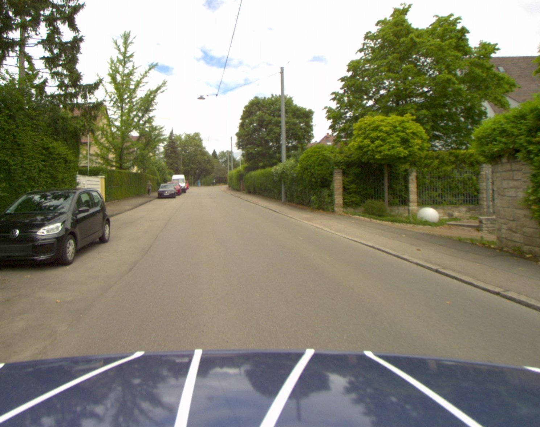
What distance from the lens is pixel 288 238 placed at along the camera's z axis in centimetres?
976

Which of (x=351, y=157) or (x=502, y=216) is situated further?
(x=351, y=157)

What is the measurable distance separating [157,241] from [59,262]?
3734mm

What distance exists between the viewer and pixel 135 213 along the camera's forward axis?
17.1m

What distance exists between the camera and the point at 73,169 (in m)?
13.5

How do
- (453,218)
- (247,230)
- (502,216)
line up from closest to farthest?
(502,216) → (247,230) → (453,218)

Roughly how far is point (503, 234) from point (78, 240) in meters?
8.83

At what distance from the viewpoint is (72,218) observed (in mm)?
6039

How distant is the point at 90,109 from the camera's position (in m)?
14.2

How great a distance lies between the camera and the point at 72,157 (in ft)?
43.1

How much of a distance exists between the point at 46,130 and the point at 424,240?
522 inches

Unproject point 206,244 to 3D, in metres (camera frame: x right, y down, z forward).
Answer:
(-1.72, 0.81, 8.50)

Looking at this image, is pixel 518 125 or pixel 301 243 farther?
pixel 301 243

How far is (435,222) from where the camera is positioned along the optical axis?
15.6m

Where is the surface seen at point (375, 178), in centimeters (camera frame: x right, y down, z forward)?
(454, -165, 1643)

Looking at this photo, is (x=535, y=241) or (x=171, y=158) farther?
(x=171, y=158)

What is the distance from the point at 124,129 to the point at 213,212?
13.9m

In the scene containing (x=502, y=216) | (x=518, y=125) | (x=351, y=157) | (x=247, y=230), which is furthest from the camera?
(x=351, y=157)

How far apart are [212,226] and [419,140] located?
8.58 meters

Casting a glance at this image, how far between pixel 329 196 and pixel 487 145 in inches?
324

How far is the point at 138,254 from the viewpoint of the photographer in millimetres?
7368

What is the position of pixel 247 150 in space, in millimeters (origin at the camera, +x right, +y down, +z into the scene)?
(-2874, -7265, 37738)

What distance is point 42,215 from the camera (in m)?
6.86
